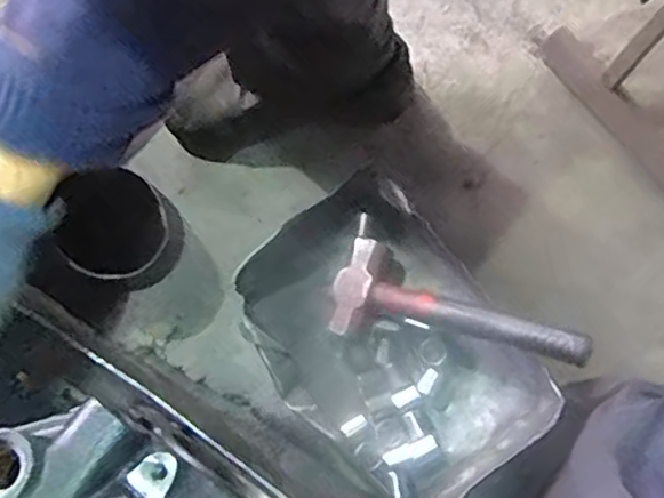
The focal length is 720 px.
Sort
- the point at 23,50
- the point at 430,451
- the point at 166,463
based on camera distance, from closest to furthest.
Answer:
the point at 23,50, the point at 166,463, the point at 430,451

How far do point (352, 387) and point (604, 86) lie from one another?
1.332 feet

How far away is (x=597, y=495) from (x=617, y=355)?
0.204 metres

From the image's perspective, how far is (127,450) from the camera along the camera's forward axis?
400mm

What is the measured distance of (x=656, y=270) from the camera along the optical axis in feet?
2.337

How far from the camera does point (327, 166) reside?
0.764 meters

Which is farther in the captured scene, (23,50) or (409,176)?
(409,176)

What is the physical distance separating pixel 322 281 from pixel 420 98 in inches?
8.85

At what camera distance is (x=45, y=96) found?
278 mm

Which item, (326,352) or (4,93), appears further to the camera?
(326,352)

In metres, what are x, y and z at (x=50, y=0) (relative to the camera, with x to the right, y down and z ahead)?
(-0.109, -0.096, 0.283)

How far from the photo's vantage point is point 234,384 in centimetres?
71.6

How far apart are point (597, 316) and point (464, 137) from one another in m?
0.226

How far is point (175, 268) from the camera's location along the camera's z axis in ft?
2.457

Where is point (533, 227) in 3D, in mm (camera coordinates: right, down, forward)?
(208, -22, 737)

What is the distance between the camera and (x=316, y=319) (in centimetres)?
70.8

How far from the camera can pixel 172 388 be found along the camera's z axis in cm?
71.1

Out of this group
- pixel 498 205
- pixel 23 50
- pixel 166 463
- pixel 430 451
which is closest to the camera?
pixel 23 50

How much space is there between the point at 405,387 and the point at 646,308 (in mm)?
254

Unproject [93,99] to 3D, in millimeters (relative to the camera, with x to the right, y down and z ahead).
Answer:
(-96, -60, 290)

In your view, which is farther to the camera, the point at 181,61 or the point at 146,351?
the point at 146,351

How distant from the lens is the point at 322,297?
714 millimetres

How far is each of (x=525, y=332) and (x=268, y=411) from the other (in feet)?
0.862
